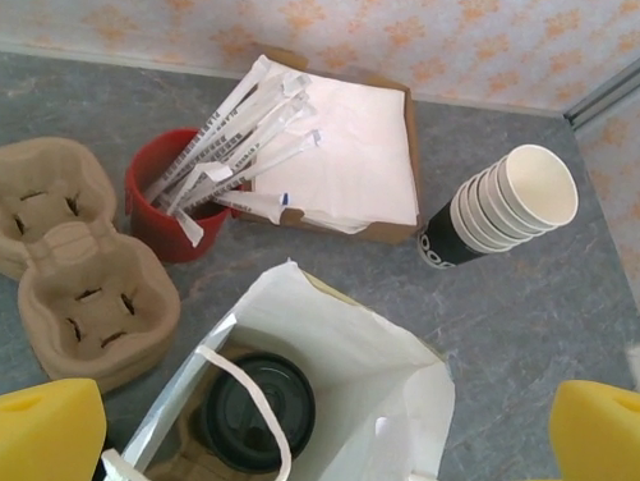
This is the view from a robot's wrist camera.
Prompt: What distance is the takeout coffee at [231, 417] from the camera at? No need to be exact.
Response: 38cm.

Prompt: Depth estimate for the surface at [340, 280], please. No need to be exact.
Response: 59cm.

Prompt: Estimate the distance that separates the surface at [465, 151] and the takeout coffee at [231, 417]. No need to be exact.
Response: 53cm.

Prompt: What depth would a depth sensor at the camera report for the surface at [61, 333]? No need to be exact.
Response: 37cm.

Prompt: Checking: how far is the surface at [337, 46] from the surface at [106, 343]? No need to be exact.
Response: 46cm.

